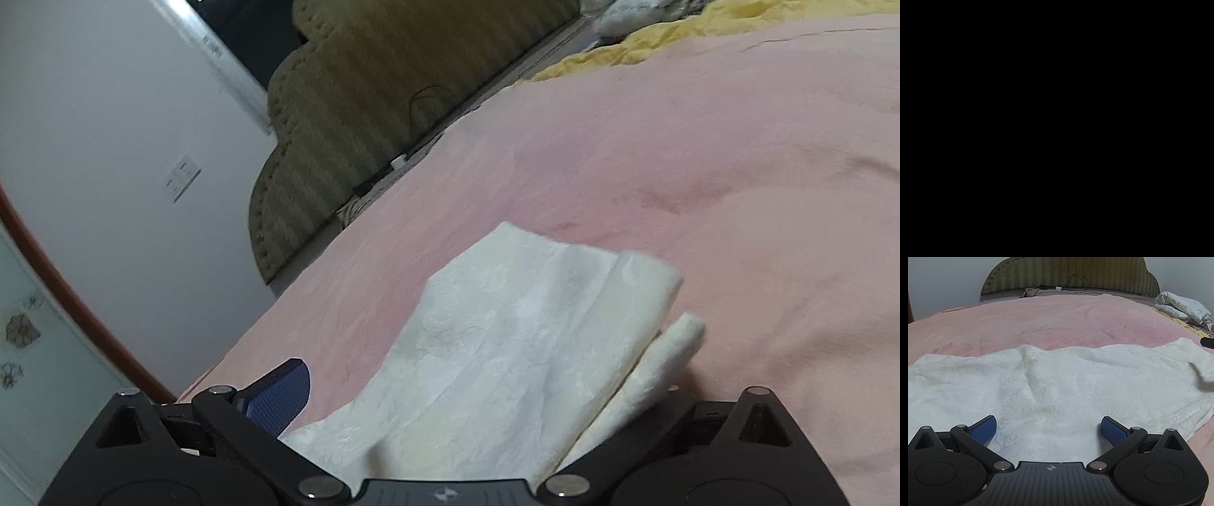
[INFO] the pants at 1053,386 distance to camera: 17.6 centimeters
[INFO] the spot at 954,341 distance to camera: 29.6 centimeters
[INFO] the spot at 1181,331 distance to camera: 43.5 centimeters
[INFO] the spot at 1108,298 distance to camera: 71.4 centimeters
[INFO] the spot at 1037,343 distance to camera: 27.8 centimeters
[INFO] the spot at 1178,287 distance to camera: 151.1 centimeters
